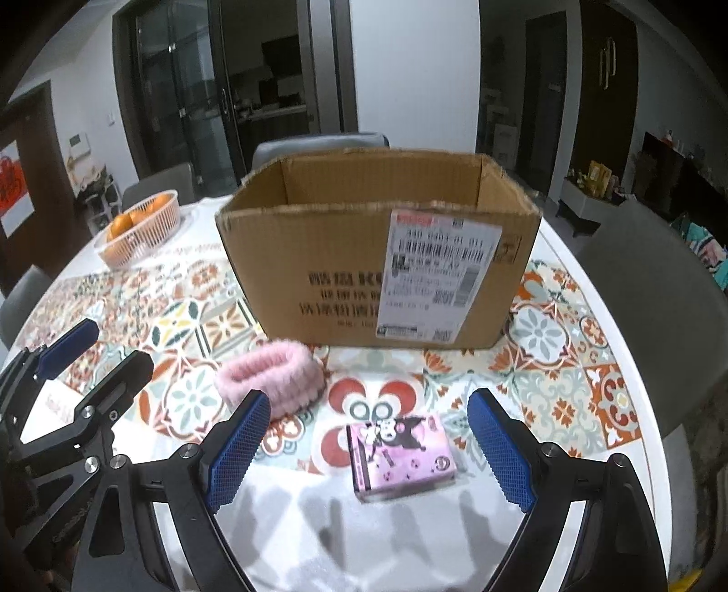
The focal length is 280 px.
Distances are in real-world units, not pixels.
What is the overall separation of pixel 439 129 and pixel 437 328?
1.27m

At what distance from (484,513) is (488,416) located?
133 mm

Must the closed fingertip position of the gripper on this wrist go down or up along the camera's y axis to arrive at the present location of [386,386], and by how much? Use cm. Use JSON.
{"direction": "down", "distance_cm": 2.7}

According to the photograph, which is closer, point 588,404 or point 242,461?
point 242,461

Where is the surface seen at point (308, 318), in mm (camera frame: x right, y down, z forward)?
(-51, 4, 240)

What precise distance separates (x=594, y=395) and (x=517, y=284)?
0.514ft

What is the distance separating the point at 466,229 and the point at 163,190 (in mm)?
888

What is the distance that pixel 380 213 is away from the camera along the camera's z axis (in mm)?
161

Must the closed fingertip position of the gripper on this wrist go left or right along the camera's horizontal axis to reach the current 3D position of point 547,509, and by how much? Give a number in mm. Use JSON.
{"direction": "right", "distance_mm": 44}

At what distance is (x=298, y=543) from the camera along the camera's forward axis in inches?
5.83

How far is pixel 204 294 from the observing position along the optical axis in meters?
0.34

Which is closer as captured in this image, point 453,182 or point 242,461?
point 242,461

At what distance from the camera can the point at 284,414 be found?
0.22m

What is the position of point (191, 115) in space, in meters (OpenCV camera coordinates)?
(-1.065, -1.193, 1.119)

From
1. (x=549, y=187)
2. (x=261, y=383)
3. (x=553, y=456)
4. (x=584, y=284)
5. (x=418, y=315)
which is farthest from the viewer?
(x=549, y=187)

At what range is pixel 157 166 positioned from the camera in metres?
1.34

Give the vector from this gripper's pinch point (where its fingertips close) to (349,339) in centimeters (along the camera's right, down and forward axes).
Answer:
(-1.8, -1.3, 13.0)

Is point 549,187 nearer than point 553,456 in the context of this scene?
No

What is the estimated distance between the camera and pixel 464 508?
16.2cm

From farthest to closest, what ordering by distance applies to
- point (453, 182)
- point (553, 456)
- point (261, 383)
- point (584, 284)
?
point (584, 284), point (453, 182), point (261, 383), point (553, 456)

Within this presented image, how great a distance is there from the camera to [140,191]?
24.36 inches

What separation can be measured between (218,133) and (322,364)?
5.606ft

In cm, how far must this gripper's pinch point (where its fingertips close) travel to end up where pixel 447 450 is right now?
8.9

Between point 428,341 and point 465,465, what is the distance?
0.378ft

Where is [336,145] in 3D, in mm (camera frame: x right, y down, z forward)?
(-73, -395, 573)

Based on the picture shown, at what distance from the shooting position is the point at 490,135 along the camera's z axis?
264.4 centimetres

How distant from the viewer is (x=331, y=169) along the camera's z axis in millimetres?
273
